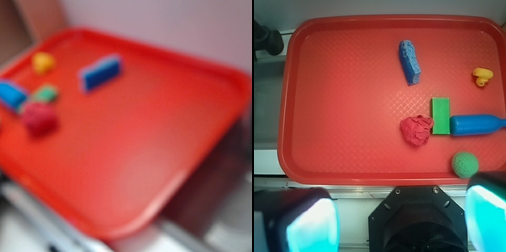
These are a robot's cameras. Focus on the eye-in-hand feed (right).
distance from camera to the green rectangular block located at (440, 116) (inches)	11.6
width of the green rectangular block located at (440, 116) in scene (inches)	1.2
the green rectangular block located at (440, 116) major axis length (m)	0.064
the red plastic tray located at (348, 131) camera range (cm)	30.2
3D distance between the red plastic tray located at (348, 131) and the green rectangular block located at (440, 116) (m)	0.162
